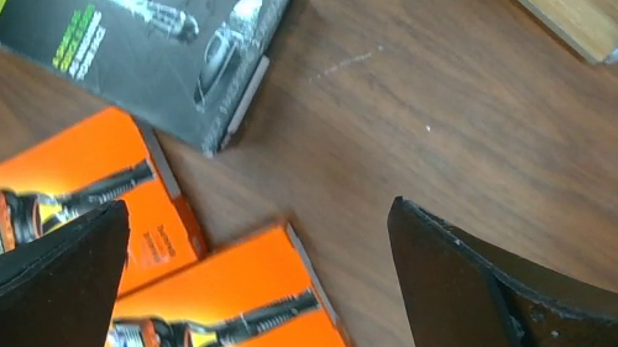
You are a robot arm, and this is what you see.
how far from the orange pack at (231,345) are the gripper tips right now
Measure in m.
0.15

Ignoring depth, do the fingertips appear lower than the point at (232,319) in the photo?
no

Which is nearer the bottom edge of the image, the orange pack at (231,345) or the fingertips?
the orange pack at (231,345)

